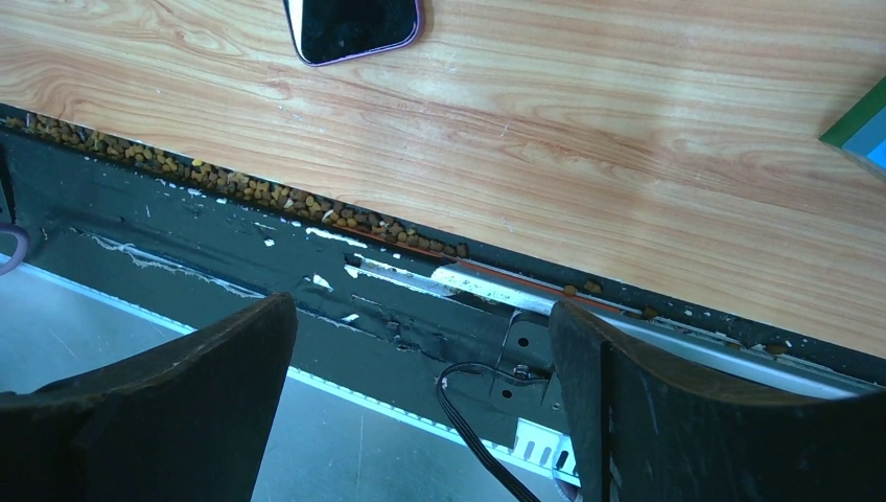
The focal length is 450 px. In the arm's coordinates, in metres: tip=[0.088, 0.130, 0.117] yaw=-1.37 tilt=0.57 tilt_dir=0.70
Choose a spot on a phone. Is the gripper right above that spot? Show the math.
Phone: pixel (343, 30)
Where the gripper would land: (487, 210)
Gap right in the picture ≈ -0.072 m
Gap up in the picture ≈ 0.090 m
Picture right, in the arm's axes = (cos(yaw), sin(yaw)) = (cos(-1.37), sin(-1.37)) = (0.199, -0.980)
Picture up, in the arm's axes = (-sin(yaw), cos(yaw)) = (0.980, 0.199)
Move = gap right × picture right + gap up × picture up = -0.072 × (0.199, -0.980) + 0.090 × (0.980, 0.199) = (0.074, 0.088) m
Goal = tip + move = (0.088, 0.130) + (0.074, 0.088) = (0.162, 0.218) m
Distance to move = √(0.074² + 0.088²) = 0.115 m
Lined up (within 0.02 m)? 0.115 ≥ 0.02, so no
